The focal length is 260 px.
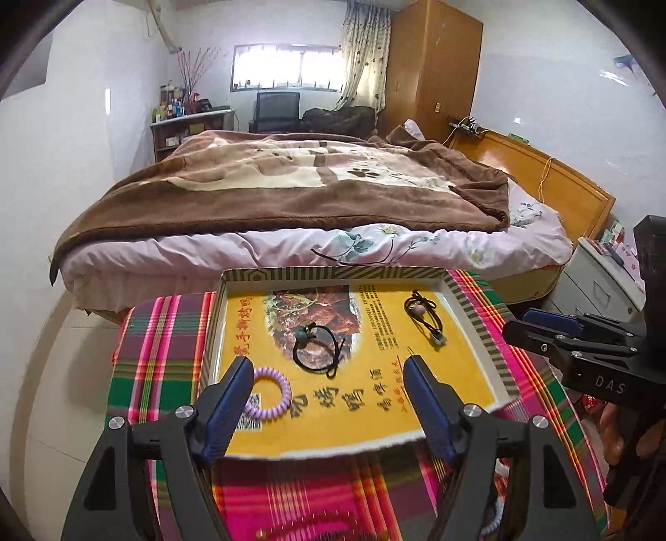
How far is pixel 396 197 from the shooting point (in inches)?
32.42

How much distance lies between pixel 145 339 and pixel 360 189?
0.760 meters

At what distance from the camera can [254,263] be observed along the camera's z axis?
0.515 metres

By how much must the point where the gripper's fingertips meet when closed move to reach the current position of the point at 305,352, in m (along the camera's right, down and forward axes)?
(-0.026, 0.032, 0.141)

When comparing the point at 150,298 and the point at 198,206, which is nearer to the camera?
the point at 150,298

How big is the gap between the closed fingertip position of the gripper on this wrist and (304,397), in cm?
12.6

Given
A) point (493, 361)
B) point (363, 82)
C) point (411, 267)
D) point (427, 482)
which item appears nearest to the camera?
point (427, 482)

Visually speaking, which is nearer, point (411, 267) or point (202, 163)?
point (411, 267)

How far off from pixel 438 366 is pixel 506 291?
0.699 m

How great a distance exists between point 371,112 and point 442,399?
104.64 inches

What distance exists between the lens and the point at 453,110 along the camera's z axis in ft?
5.082

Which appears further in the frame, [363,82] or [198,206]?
[363,82]

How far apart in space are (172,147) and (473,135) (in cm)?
251.5

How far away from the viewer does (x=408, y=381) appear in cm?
10.9

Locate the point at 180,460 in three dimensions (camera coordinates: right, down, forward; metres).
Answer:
(-0.042, 0.048, 0.051)

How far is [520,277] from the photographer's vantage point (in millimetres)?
731

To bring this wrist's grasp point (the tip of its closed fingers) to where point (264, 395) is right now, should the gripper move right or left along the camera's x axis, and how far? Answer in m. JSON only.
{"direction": "left", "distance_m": 0.064}

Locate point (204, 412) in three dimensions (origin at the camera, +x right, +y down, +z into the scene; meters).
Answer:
(-0.045, 0.043, 0.076)

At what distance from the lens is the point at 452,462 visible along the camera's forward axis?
0.198 ft

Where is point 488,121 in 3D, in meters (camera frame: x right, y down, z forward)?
(1.240, -1.331, 1.386)

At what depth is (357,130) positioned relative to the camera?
2.001 m

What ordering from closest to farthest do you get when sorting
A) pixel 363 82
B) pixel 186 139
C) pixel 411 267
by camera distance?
pixel 411 267 < pixel 186 139 < pixel 363 82

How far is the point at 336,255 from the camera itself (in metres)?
0.544

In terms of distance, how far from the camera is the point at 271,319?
0.302 meters

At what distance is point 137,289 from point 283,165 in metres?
0.698

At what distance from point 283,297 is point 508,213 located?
1015 millimetres

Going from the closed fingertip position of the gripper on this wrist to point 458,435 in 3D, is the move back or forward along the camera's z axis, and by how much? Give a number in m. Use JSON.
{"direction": "back", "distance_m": 0.063}
